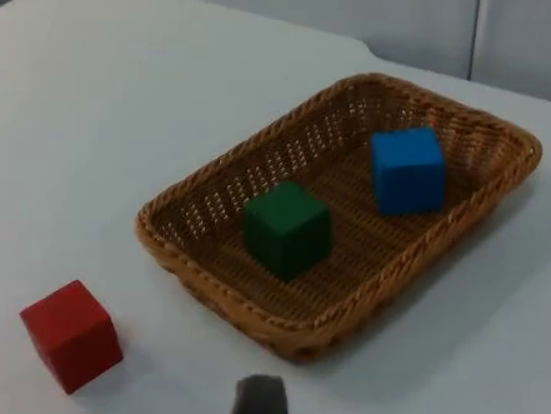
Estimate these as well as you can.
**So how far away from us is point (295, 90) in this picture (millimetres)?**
It's about 818 mm away.

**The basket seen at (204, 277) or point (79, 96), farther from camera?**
Point (79, 96), it's more distant.

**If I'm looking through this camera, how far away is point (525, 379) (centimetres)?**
Around 52.2 cm.

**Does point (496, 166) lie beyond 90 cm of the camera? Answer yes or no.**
No.

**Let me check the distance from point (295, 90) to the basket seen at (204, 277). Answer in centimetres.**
I'd say 34.9 cm.

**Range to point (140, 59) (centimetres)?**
Estimated at 89.4 cm.

